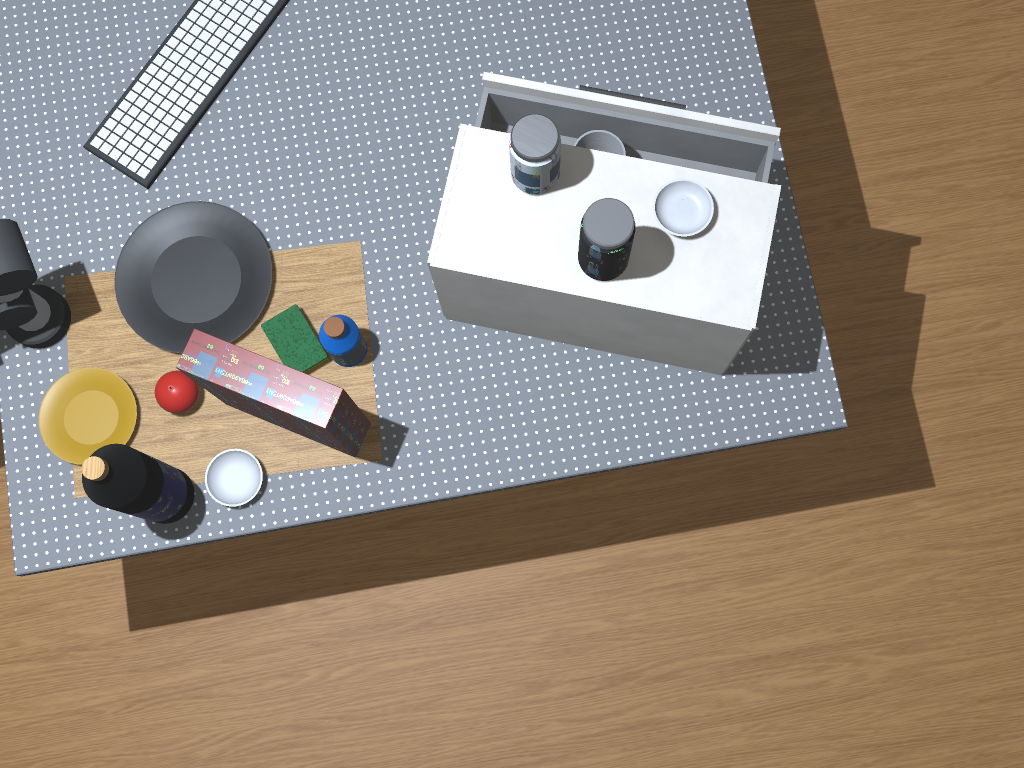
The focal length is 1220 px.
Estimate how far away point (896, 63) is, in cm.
267.3
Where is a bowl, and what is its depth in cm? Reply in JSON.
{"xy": [233, 477], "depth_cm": 187.6}
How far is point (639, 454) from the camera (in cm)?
187.3
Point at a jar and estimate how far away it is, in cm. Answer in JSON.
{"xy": [606, 239], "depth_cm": 149.6}
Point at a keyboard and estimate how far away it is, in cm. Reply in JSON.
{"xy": [180, 85], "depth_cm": 199.9}
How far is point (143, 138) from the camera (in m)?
1.99
